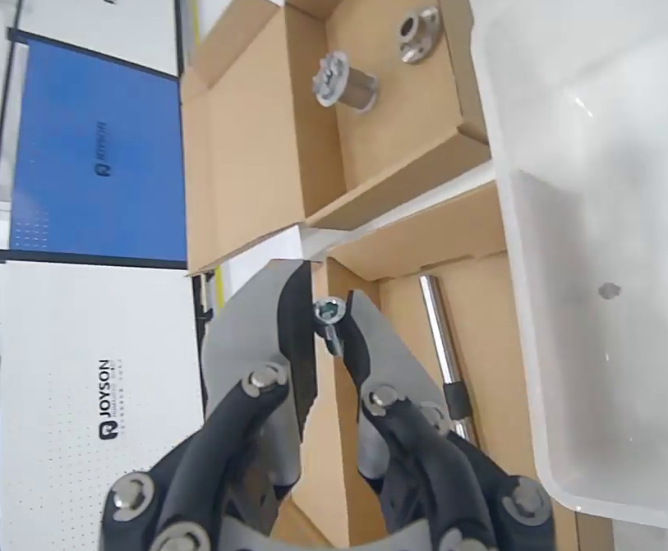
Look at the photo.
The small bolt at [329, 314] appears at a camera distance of 0.126 m.
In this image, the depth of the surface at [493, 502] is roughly 0.073 m.
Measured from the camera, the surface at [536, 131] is 0.295 m away.
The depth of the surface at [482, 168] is 0.363 m.
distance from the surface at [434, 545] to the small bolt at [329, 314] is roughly 0.074 m
